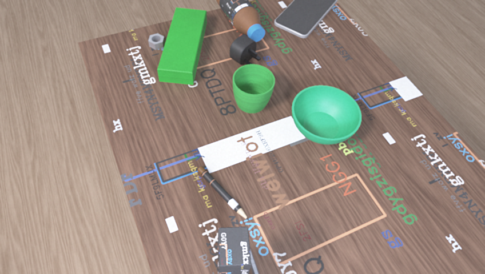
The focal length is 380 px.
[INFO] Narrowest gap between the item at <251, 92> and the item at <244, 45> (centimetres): 4.1 cm
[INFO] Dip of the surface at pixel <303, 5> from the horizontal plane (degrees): 0 degrees
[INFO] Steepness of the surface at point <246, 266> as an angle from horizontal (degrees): 88 degrees
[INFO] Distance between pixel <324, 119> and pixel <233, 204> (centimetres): 21.4 cm
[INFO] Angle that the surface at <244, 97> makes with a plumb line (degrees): 3 degrees
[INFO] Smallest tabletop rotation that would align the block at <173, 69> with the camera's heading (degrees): 0 degrees
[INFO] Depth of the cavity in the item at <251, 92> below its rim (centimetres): 5.2 cm
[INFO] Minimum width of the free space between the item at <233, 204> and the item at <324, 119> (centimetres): 14.2 cm
